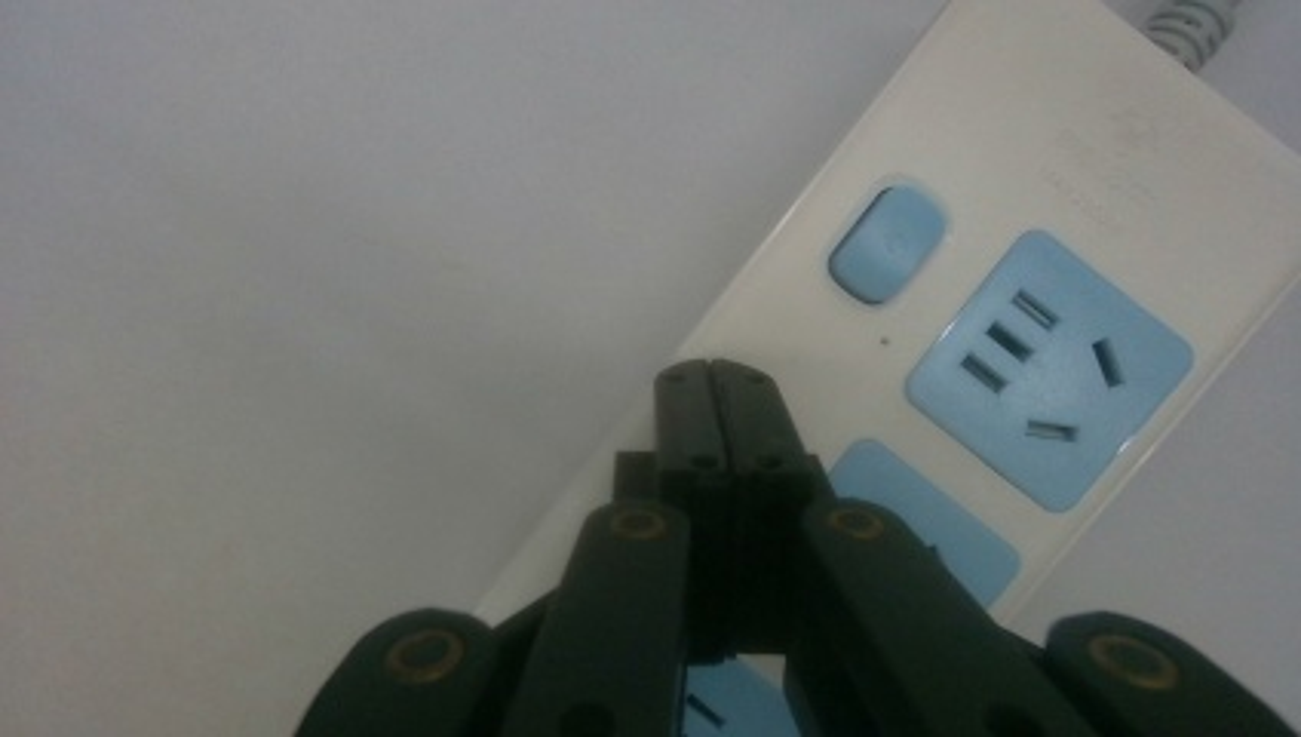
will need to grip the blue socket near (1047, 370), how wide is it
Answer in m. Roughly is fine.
~0.03 m
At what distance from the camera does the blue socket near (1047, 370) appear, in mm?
~107 mm
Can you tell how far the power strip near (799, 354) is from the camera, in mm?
~109 mm
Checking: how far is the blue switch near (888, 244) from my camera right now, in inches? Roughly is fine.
~4 in
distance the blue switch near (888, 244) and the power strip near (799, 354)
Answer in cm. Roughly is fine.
~2 cm
